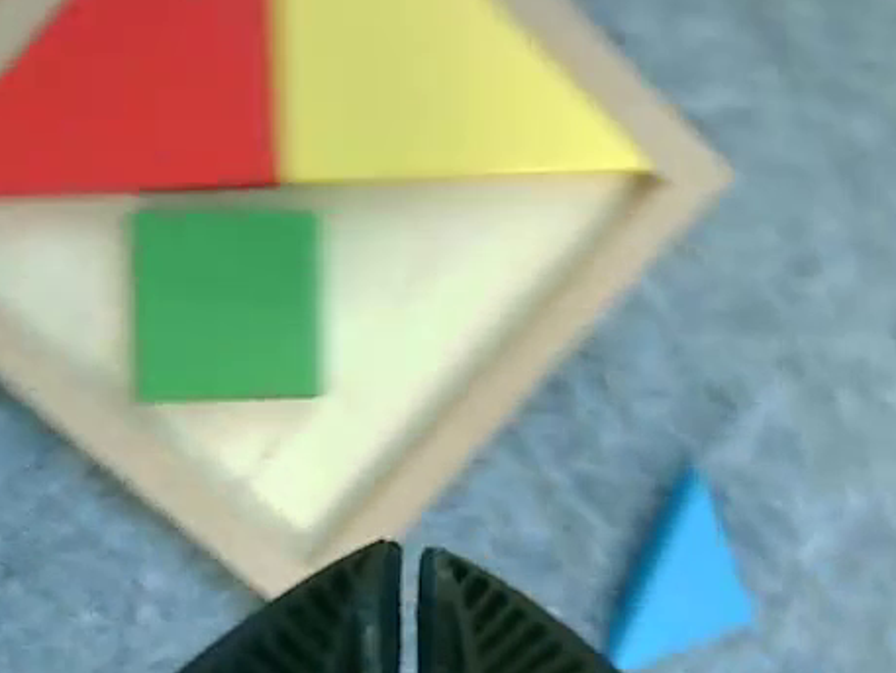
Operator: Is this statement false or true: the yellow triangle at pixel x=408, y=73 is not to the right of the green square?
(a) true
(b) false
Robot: b
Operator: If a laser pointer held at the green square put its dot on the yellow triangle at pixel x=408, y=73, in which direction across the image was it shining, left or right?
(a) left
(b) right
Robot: b
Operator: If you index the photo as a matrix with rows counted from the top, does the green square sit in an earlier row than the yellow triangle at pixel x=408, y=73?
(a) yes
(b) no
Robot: b
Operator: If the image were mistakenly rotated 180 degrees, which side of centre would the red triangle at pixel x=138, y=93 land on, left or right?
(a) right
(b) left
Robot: a
